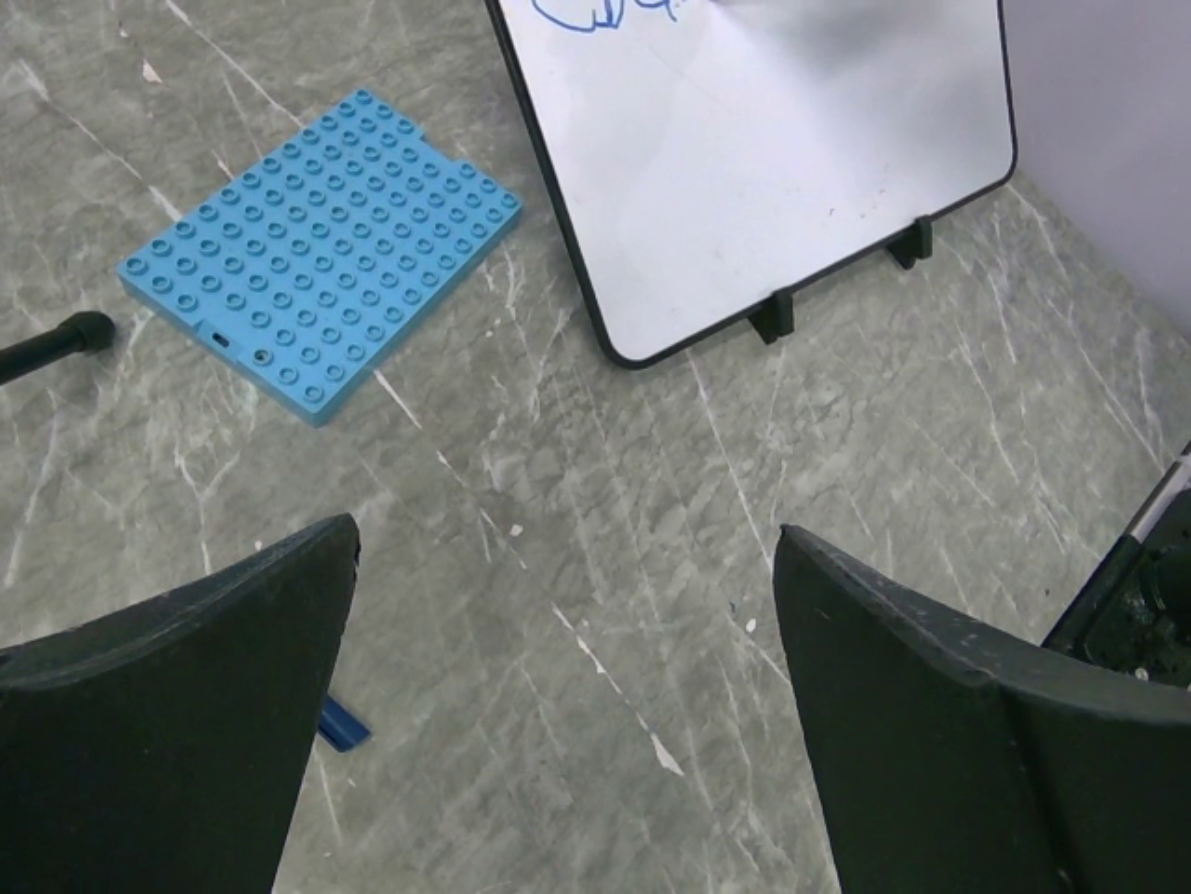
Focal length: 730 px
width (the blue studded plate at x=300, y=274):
13.0 cm
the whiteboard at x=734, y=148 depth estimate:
42.6 cm
